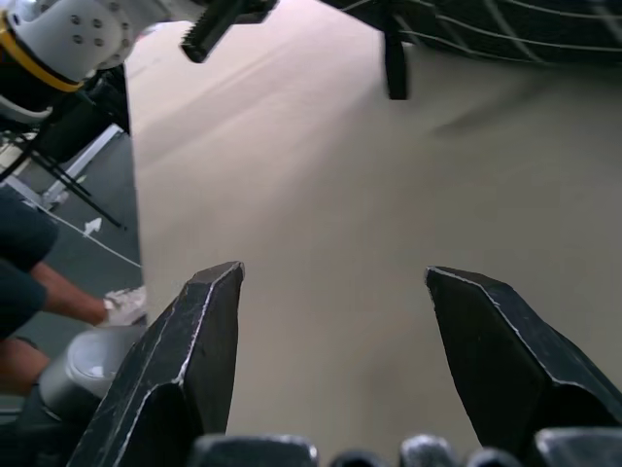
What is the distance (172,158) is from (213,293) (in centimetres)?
23.8

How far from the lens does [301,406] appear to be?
123 mm

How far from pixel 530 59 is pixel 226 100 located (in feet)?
0.71

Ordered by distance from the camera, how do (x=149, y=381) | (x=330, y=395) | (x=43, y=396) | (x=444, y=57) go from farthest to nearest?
(x=43, y=396) > (x=444, y=57) > (x=330, y=395) > (x=149, y=381)

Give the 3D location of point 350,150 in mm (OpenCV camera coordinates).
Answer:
(24, -45, 207)

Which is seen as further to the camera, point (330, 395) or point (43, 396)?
point (43, 396)

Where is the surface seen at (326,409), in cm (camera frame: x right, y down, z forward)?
(0.6, 5.5, 11.9)

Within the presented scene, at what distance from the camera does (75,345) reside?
1.165ft

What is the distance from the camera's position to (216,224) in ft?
0.71

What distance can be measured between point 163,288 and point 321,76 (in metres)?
0.18

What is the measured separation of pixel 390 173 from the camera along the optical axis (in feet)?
0.61

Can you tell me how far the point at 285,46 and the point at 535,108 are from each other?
222mm

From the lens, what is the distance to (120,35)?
0.25 meters

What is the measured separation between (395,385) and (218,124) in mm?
239

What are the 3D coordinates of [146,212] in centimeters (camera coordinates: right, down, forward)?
(-10.7, -1.4, 25.6)

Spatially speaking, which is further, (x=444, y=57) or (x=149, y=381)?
(x=444, y=57)

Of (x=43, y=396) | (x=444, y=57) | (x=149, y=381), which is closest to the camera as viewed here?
(x=149, y=381)

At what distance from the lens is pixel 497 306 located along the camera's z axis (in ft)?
0.23

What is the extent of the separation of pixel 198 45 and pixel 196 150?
0.11 m

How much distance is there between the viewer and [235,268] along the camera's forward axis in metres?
0.09

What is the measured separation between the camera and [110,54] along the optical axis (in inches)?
10.20

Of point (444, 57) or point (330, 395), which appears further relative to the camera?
point (444, 57)

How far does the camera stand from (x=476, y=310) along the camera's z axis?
77 mm
